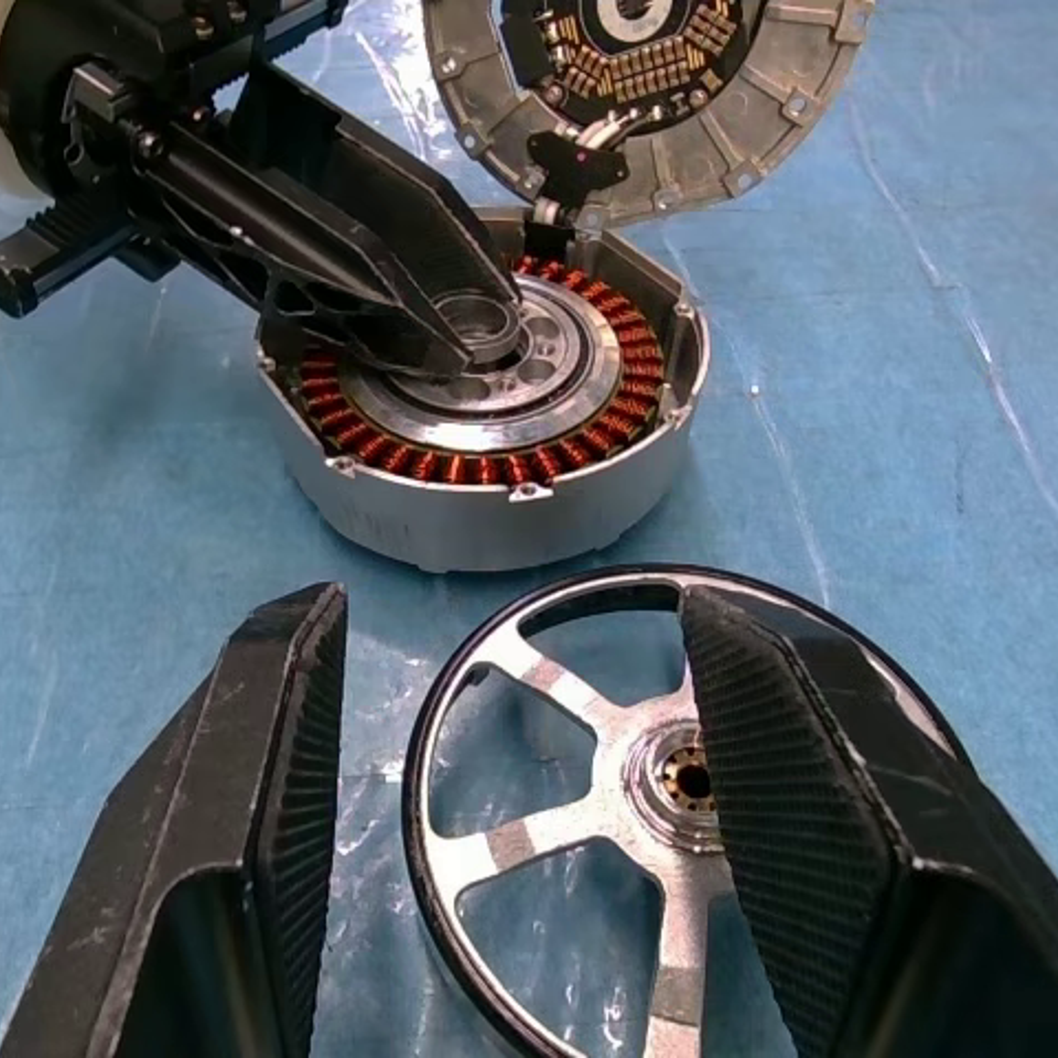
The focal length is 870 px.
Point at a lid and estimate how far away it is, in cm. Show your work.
Pixel: (618, 111)
Opposite edges: (450, 114), (818, 114)
Size in pixels = 818 - 450 = 368 px
Physical size: about 8.0 cm
Depth = focal length * physical size / size in pixels = 870 * 8.0 / 368 = 18.9 cm
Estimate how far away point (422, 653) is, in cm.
16.5
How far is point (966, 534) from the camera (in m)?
0.18
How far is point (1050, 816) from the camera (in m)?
0.15
